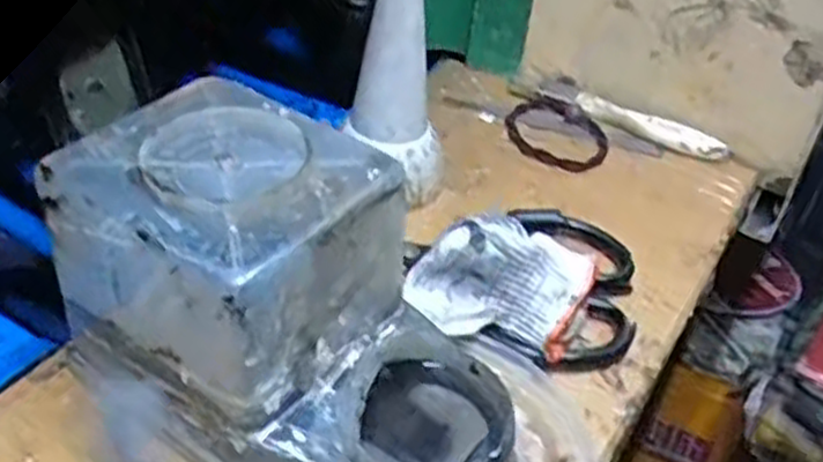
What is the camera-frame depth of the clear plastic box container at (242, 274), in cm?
35.5
